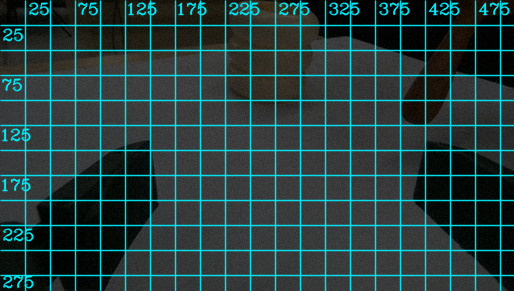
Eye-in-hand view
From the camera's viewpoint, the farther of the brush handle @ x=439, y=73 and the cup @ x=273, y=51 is the cup.
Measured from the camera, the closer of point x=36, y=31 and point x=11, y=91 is point x=11, y=91.
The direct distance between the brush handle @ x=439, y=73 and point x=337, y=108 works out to 12.4 centimetres.
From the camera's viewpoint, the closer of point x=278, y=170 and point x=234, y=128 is point x=278, y=170.
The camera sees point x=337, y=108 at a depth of 33.1 centimetres.
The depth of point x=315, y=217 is 18.6 centimetres.
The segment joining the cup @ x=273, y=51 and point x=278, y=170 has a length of 13.8 centimetres.
